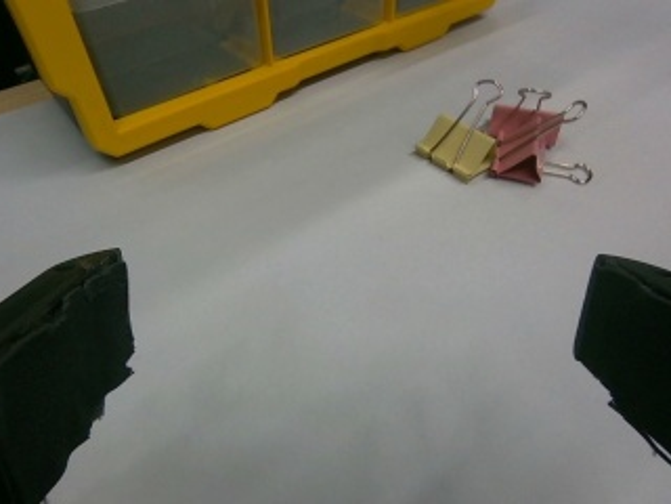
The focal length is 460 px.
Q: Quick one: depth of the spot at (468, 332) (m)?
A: 0.205 m.
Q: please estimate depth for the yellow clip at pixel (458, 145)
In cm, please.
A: 27.6 cm.
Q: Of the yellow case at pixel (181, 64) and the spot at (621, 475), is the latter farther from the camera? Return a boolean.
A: False
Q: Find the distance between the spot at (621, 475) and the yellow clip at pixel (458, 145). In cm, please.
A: 18.2 cm.
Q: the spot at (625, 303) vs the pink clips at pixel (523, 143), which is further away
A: The pink clips at pixel (523, 143).
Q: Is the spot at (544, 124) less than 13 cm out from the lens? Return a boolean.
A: False
